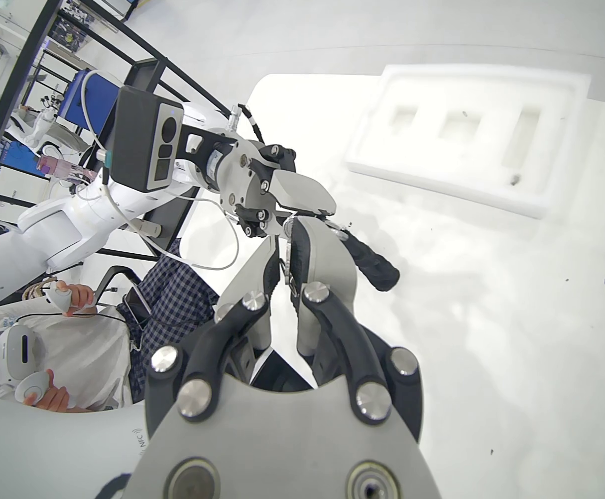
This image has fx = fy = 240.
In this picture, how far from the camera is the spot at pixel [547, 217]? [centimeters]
Approx. 30.7 centimeters
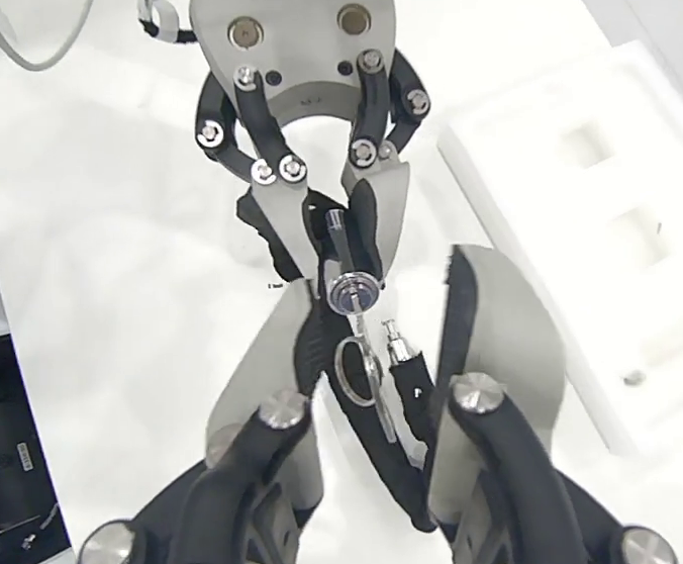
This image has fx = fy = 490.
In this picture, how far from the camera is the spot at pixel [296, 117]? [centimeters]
Approx. 19.6 centimeters
